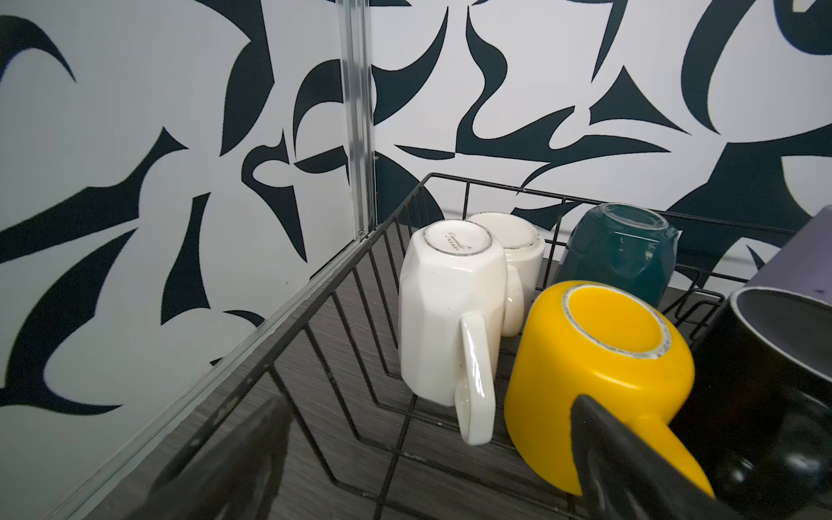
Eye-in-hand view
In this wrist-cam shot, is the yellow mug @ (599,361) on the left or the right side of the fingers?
Right
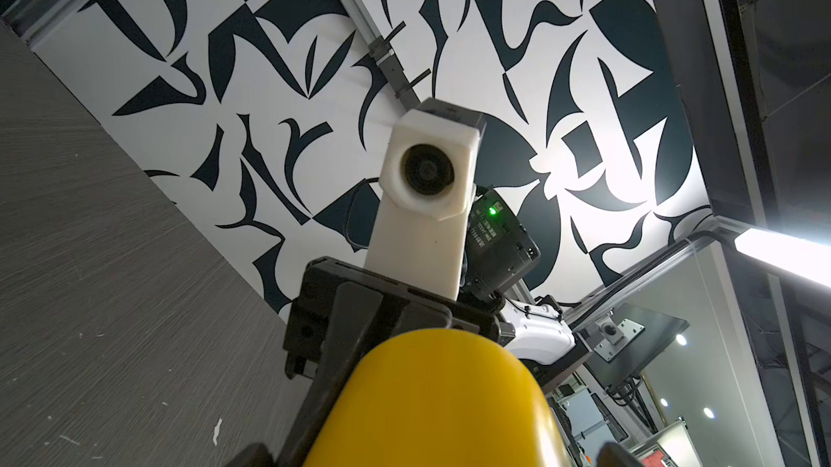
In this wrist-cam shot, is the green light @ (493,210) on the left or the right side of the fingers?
Right
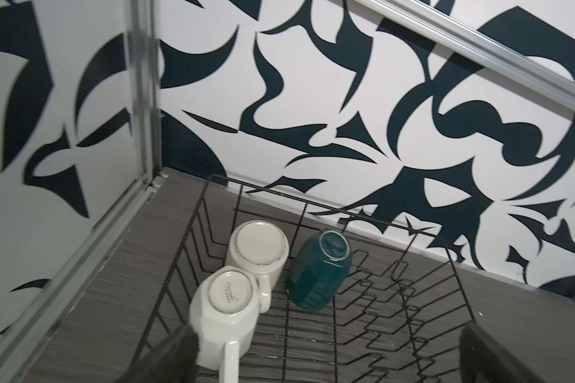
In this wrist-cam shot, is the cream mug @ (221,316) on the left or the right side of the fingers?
Left
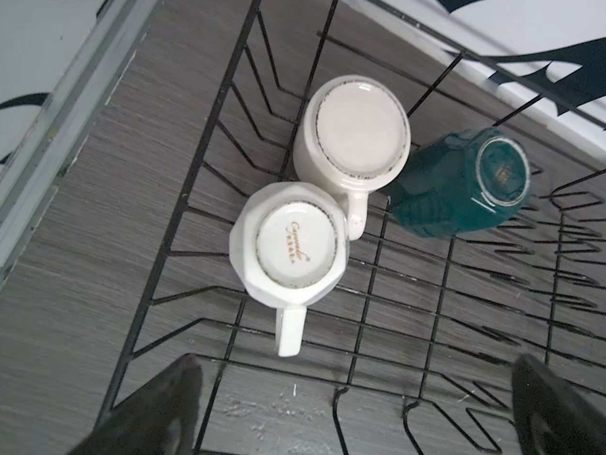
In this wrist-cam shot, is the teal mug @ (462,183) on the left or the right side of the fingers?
Right
